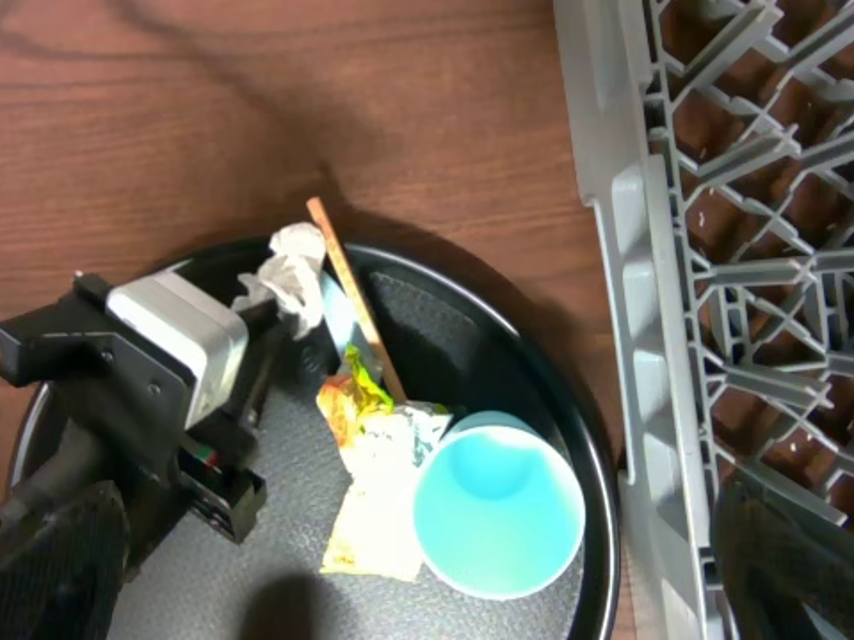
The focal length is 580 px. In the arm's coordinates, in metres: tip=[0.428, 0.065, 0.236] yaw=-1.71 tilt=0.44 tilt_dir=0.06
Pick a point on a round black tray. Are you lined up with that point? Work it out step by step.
Round black tray: at (216, 589)
Going straight down, the gripper lands at: (459, 378)
Error right in the picture: about -0.149 m
Error up in the picture: about -0.133 m
Picture right, in the arm's axes = (cos(yaw), sin(yaw)) = (cos(-1.71), sin(-1.71)) = (-0.139, -0.990)
Picture up, in the arm's axes = (-sin(yaw), cos(yaw)) = (0.990, -0.139)
Move = error right * picture right + error up * picture up = -0.149 * (-0.139, -0.990) + (-0.133) * (0.990, -0.139) = (-0.111, 0.166) m
Goal = tip + move = (0.428, 0.065) + (-0.111, 0.166) = (0.317, 0.231) m
Length of the move = sqrt((-0.111)^2 + 0.166^2) = 0.200 m
Lined up (within 0.02 m)? 0.200 >= 0.02, so no
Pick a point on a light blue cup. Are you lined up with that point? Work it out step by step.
Light blue cup: at (500, 504)
Going straight down, the gripper lands at: (459, 378)
Error right in the picture: about 0.024 m
Error up in the picture: about -0.067 m
Picture right, in the arm's axes = (cos(yaw), sin(yaw)) = (cos(-1.71), sin(-1.71)) = (-0.139, -0.990)
Picture up, in the arm's axes = (-sin(yaw), cos(yaw)) = (0.990, -0.139)
Move = error right * picture right + error up * picture up = 0.024 * (-0.139, -0.990) + (-0.067) * (0.990, -0.139) = (-0.070, -0.014) m
Goal = tip + move = (0.428, 0.065) + (-0.070, -0.014) = (0.358, 0.051) m
Length of the move = sqrt((-0.070)^2 + (-0.014)^2) = 0.071 m
Lined up (within 0.02 m)? 0.071 >= 0.02, so no
